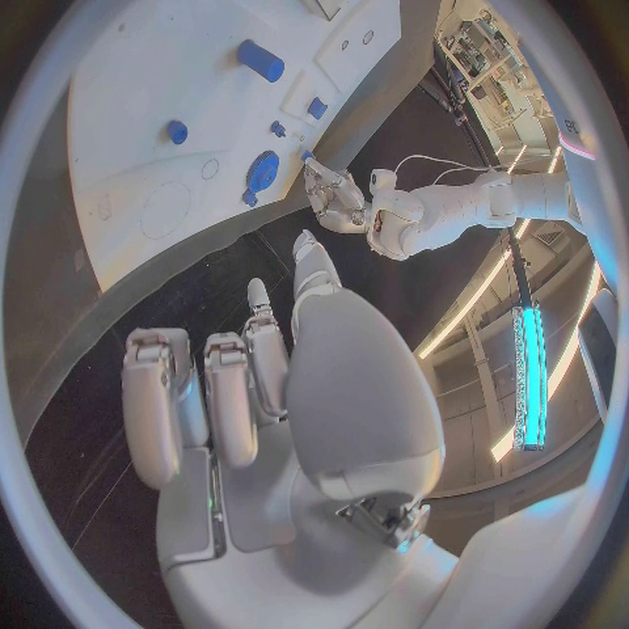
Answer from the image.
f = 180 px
Which has the larger depth value, the spot at pixel (291, 129) or the spot at pixel (157, 253)? Answer: spot at pixel (291, 129)
Measure the straight-line distance from the spot at pixel (435, 286) to the spot at pixel (393, 152). Answer in centimeters. Digits only. Answer: 75.8
Please compute the straight-line distance between the spot at pixel (181, 302) and the spot at pixel (216, 300). Answer in centimeters. Digits only. Answer: 15.9
